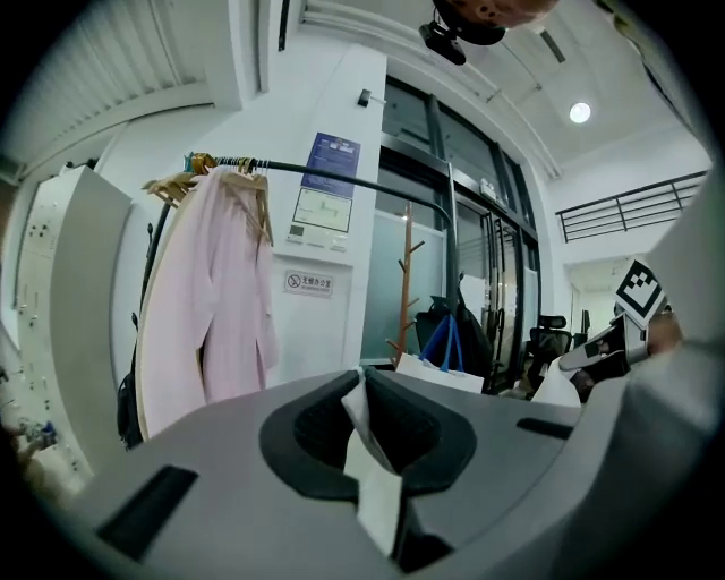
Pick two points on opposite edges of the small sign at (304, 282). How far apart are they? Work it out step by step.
True size ~ 24.4 cm
Edge pixels: (285, 280), (333, 287)
Size in pixels = sqrt((333 - 285)**2 + (287 - 280)**2) = 49 px
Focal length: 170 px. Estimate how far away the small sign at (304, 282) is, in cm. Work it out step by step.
Depth = focal length * true size / size in pixels = 170 * 24.4 / 49 = 84.7 cm
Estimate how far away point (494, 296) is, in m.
1.787
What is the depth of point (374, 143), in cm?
101.1
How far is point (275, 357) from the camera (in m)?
0.675
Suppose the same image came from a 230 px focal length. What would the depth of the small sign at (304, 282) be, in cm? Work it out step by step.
Depth = focal length * true size / size in pixels = 230 * 24.4 / 49 = 114.5 cm
